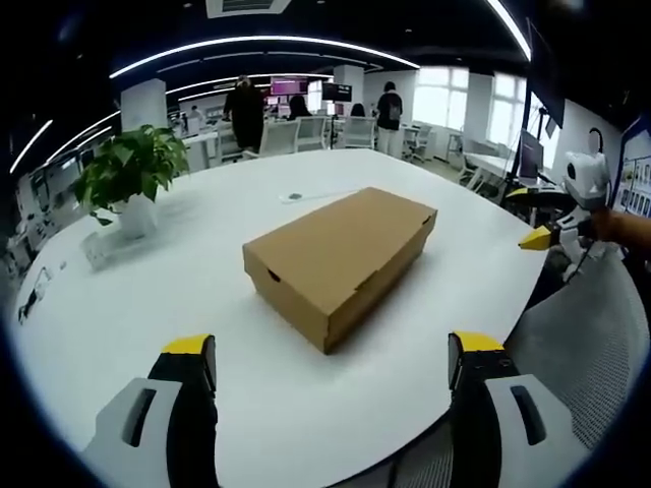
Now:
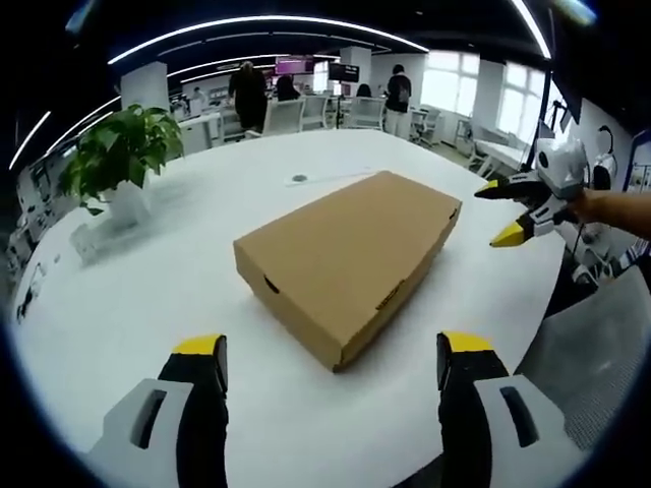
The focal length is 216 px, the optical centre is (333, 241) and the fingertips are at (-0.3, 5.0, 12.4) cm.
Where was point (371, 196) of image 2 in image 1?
[356, 209]
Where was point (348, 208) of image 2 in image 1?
[335, 219]
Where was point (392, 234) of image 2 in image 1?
[370, 237]
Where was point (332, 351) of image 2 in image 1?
[319, 324]
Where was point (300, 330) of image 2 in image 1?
[296, 315]
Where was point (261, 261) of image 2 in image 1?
[266, 258]
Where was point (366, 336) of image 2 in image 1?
[350, 314]
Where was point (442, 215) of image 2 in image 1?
[417, 221]
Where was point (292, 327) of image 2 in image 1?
[290, 317]
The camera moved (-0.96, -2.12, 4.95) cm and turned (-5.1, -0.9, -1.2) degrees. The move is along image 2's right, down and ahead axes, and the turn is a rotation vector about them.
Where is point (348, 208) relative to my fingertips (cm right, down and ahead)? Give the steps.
Match in image 1: (335, 219)
Lens distortion: small
With the camera's turn undone = (335, 219) rotated by (5.1, 0.9, 1.2) degrees = (339, 199)
Parallax in x = 339 - 348 = -9 px, too small to triangulate
Estimated depth: about 26.2 cm
Right of the camera = (x - centre x) * depth / focal length = (348 - 333) * 26.2 / 216 = 1.8 cm
Down from the camera = (y - centre y) * depth / focal length = (208 - 241) * 26.2 / 216 = -4.0 cm
From the fingertips = (right, down, depth) - fingertips = (1.8, -4.0, 26.2) - (-0.3, 5.0, 12.4) = (2.1, -9.0, 13.8) cm
Between the fingers? no
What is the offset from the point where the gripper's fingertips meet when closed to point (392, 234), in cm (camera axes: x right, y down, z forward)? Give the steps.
Match in image 1: (370, 237)
Lens distortion: small
With the camera's turn undone = (370, 237) rotated by (5.1, 0.9, 1.2) degrees = (374, 218)
Parallax in x = 374 - 392 = -18 px
Pixels from centre = 374 - 333 = 41 px
Depth = (focal length * move right - pixels from centre * move ahead) / parallax = (216 * (-0.96) - 41 * 4.95) / (-18) = (-207.36 - 202.95) / (-18) = -410.31 / (-18) = 22.8 cm
Right of the camera: about 6.4 cm
Down from the camera: about -0.8 cm
From the fingertips = (right, down, depth) - fingertips = (6.4, -0.8, 22.8) - (-0.3, 5.0, 12.4) = (6.7, -5.8, 10.4) cm
Between the fingers? no
